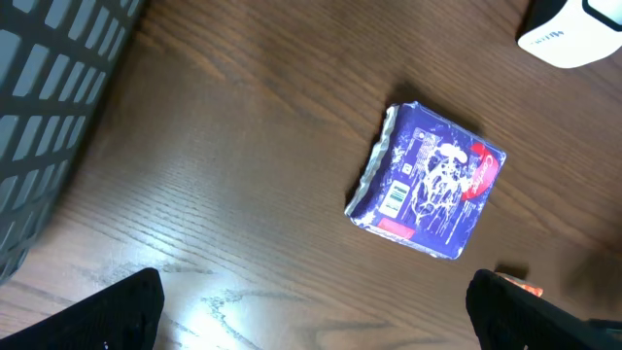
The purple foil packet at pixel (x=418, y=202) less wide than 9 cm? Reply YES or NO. NO
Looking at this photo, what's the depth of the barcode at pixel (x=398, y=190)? About 29.6 cm from the camera.
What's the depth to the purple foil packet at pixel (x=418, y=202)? It's about 30.2 cm away.
